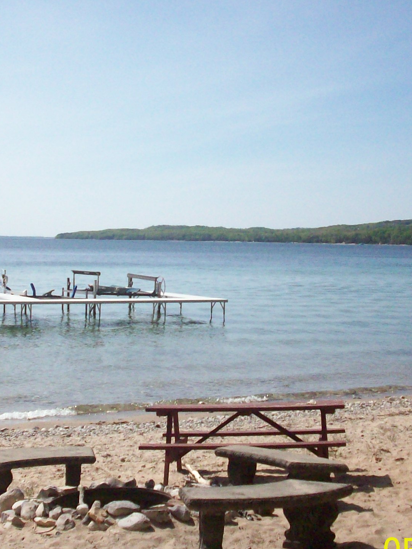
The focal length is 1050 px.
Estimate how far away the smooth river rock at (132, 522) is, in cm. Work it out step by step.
Edge pixels: (116, 521), (150, 521)
Physical size ≈ 24.0 cm
Size in the image = 150 - 116 = 34 px
Distance from the camera = focal length * physical size / size in the image = 1050 * 24.0 / 34 = 741.2 cm
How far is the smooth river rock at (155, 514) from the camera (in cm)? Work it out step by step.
Edge pixels: (141, 512), (169, 512)
Physical size ≈ 21.0 cm
Size in the image = 169 - 141 = 28 px
Distance from the camera = focal length * physical size / size in the image = 1050 * 21.0 / 28 = 787.5 cm
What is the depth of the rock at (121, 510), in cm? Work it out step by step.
Edge pixels: (104, 510), (140, 507)
Physical size ≈ 26.9 cm
Size in the image = sqrt((140 - 104)^2 + (510 - 507)^2) = 36 px
Distance from the camera = focal length * physical size / size in the image = 1050 * 26.9 / 36 = 784.6 cm
